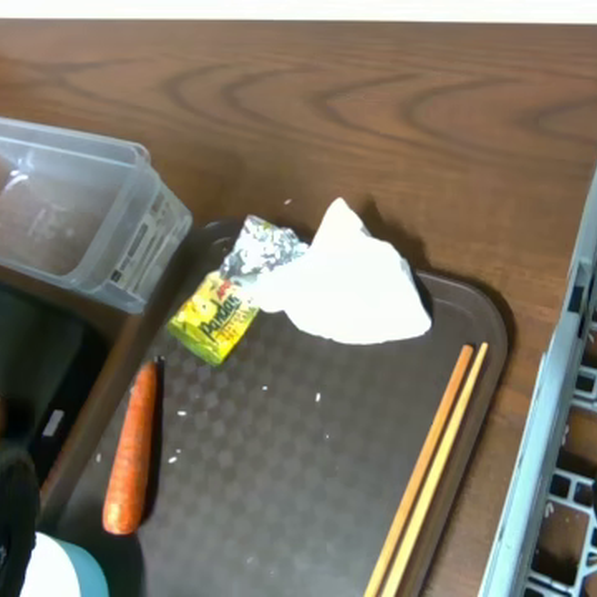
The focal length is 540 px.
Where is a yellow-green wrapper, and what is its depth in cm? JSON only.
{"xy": [211, 322], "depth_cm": 45.3}
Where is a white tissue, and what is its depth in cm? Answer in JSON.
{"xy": [344, 291], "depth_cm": 40.6}
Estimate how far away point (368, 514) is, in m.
0.37
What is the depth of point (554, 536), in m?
0.32
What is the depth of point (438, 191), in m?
0.45
